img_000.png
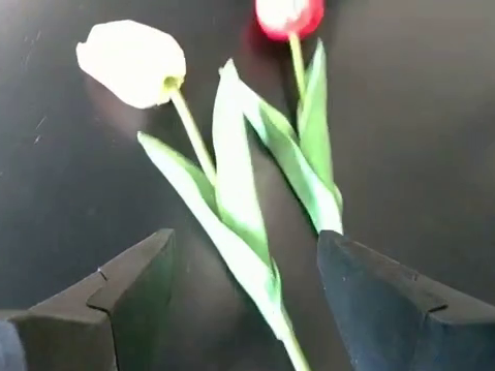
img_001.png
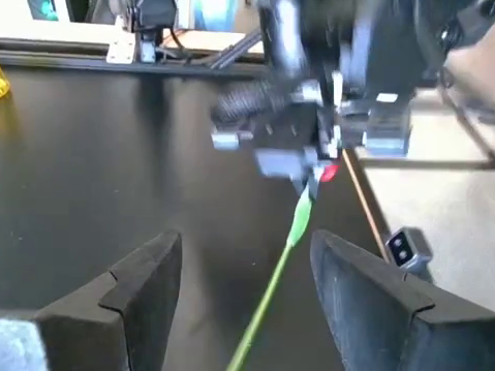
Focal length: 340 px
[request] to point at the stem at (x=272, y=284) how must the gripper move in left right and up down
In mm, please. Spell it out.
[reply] Fifty-six millimetres right / two hundred seven millimetres down.
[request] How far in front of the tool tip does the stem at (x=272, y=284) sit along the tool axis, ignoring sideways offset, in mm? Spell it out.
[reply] Two hundred sixty-six millimetres.
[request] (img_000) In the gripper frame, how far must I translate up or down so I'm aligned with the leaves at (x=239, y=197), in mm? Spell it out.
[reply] Six millimetres up.
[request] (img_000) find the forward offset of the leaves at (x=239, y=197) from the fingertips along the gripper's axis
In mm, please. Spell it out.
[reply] Thirty-one millimetres.
